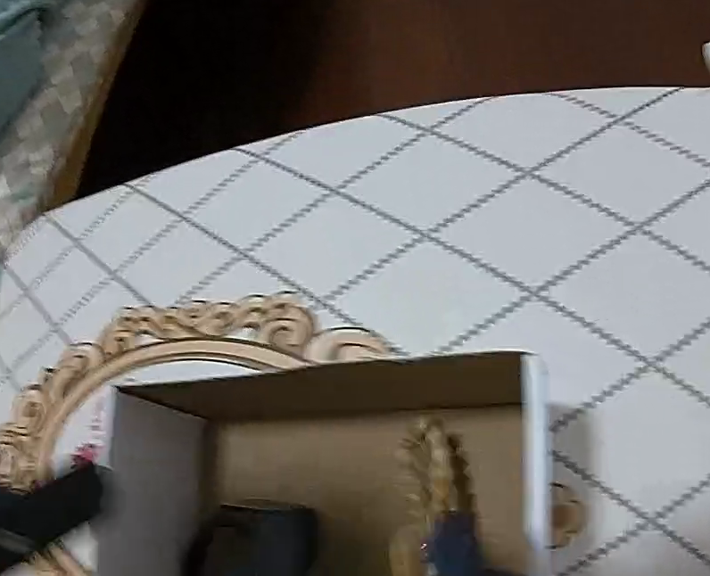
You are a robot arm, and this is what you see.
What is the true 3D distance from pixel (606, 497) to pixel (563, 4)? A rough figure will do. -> 99 centimetres
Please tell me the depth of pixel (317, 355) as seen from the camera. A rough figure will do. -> 27 centimetres
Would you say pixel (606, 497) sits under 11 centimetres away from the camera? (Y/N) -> N
